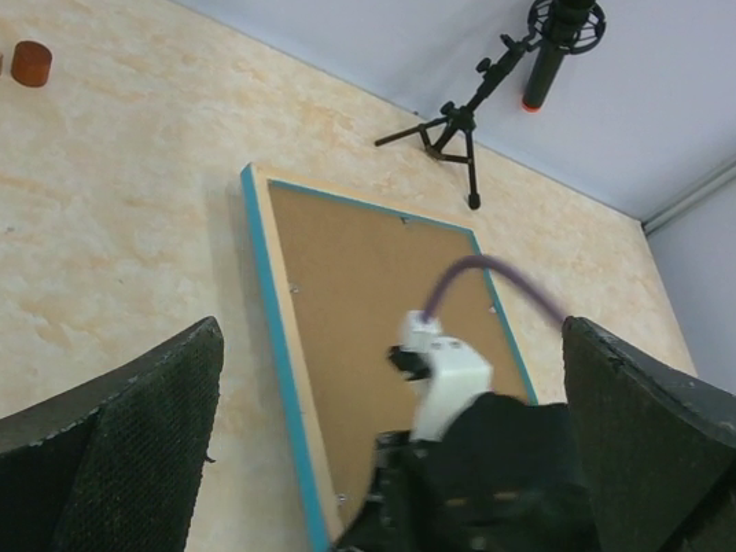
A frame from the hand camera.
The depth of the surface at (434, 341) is 35.7cm.
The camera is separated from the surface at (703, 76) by 85.8cm.
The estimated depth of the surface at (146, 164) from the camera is 56.9cm.
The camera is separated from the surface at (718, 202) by 102.0cm.
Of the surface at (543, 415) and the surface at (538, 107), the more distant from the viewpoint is the surface at (538, 107).
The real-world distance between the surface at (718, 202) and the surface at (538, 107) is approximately 41.8cm.
